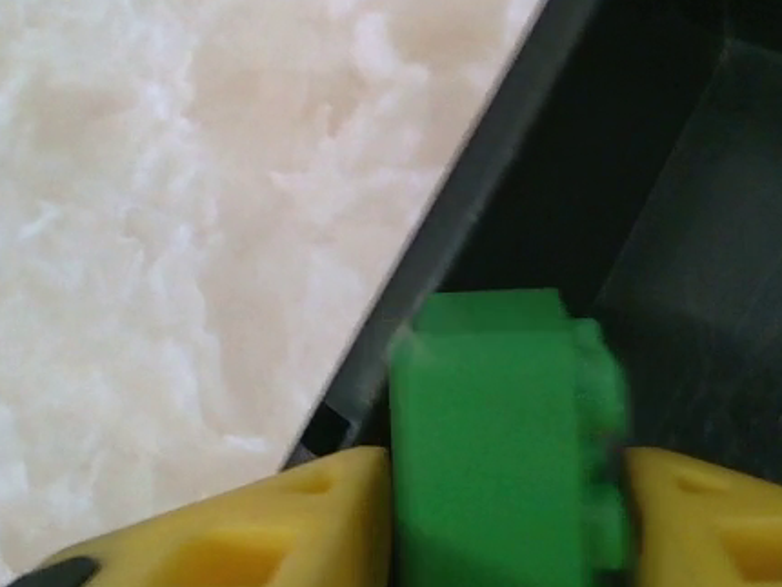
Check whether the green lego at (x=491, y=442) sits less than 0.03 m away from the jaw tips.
Yes.

